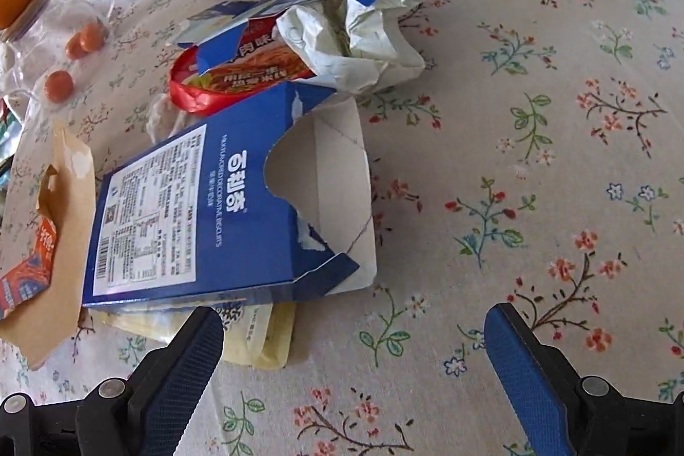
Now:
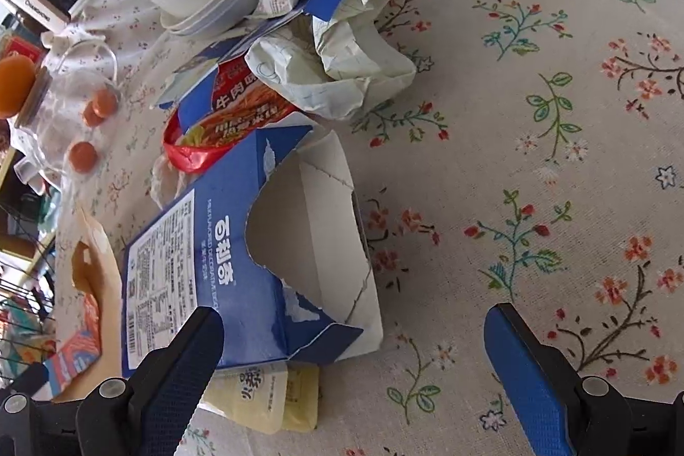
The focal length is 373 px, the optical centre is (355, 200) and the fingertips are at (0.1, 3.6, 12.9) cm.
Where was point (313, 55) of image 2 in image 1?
[336, 32]
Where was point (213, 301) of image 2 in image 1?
[216, 227]
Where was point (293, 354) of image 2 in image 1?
[300, 276]
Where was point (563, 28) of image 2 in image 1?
[550, 61]
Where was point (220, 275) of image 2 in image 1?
[229, 203]
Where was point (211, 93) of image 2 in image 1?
[238, 42]
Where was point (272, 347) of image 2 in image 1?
[278, 269]
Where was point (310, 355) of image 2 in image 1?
[307, 284]
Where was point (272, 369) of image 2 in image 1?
[256, 302]
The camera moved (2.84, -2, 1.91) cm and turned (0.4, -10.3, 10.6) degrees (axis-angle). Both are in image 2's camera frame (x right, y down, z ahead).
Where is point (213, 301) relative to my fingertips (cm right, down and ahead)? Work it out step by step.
In image 1: (216, 227)
Lens distortion: significant, but it mostly cancels in the depth
Corrected for the turn = (216, 227) rotated by (-0.4, 10.3, -10.6) degrees = (295, 246)
Parallax in x = 295 − 213 = 82 px
Pixels from centre = 295 − 355 = -60 px
Depth = (focal length × move right − pixels from centre × move ahead) ÷ parallax = (373 × 2.84 − (-60) × 1.91) ÷ 82 = (1059.32 − (-114.6)) ÷ 82 = 1173.92 ÷ 82 = 14.3 cm
Right of the camera ≈ -6.0 cm
Down from the camera ≈ 4.2 cm
From the fingertips = (right, down, depth) − fingertips = (-6.0, 4.2, 14.3) − (0.1, 3.6, 12.9) = (-6.1, 0.6, 1.4) cm
If I closed now, would that point be between the fingertips? no
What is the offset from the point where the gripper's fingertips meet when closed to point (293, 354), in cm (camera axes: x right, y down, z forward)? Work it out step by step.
In image 1: (300, 276)
Lens distortion: small
Corrected for the turn = (300, 276) rotated by (-0.4, 10.3, -10.6) degrees = (382, 281)
Parallax in x = 382 − 293 = 89 px
Pixels from centre = 382 − 355 = 27 px
Depth = (focal length × move right − pixels from centre × move ahead) ÷ parallax = (373 × 2.84 − 27 × 1.91) ÷ 89 = (1059.32 − 51.57) ÷ 89 = 1007.75 ÷ 89 = 11.3 cm
Right of the camera ≈ -2.0 cm
Down from the camera ≈ 5.0 cm
From the fingertips = (right, down, depth) − fingertips = (-2.0, 5.0, 11.3) − (0.1, 3.6, 12.9) = (-2.1, 1.4, -1.6) cm
If I closed now, would that point be between the fingertips? maybe
